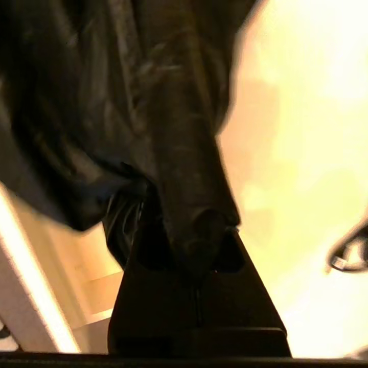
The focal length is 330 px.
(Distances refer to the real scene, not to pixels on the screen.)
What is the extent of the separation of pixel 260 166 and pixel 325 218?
4.06 inches

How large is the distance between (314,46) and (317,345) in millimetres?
355

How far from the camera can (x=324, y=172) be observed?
320 millimetres

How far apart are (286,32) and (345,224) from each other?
206 mm

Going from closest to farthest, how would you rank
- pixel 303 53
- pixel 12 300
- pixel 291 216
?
pixel 303 53 → pixel 291 216 → pixel 12 300

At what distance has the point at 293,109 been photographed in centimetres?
28.4

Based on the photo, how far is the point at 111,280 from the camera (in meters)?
0.45

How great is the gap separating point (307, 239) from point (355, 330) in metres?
0.19

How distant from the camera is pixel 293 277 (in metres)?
0.36

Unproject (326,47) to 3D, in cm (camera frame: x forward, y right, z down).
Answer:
(27.1, 11.1, -10.7)

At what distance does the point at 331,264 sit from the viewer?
375 millimetres

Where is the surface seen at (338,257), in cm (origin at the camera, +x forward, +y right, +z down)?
(37.4, 16.6, 8.0)

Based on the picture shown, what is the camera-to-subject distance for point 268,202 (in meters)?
0.31

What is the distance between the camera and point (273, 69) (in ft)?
0.87

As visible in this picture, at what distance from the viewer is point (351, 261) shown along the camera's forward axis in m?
0.38

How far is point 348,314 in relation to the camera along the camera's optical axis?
42.2 centimetres

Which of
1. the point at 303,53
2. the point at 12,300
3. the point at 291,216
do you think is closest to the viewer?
the point at 303,53

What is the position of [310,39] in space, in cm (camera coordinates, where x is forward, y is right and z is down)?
(26.4, 9.6, -11.1)

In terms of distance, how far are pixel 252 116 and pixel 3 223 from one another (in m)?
0.23

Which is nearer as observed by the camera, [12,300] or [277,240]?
[277,240]

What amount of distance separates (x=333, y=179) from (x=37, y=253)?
0.949ft

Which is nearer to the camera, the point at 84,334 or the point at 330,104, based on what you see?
the point at 330,104

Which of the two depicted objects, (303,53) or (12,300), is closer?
(303,53)
